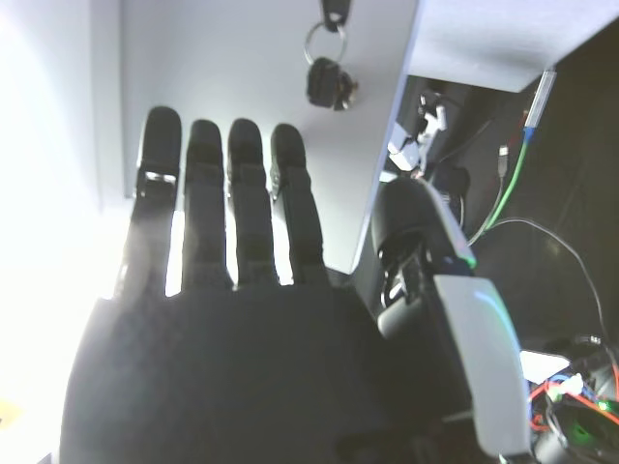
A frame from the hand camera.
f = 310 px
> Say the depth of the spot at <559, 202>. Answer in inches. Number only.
31.4
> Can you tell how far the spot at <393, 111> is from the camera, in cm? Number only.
18.3
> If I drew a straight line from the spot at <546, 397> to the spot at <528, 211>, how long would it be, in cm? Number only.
70.1
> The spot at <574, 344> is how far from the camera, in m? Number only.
0.419
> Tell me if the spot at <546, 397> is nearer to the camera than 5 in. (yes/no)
No
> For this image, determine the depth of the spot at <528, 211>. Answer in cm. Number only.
82.4
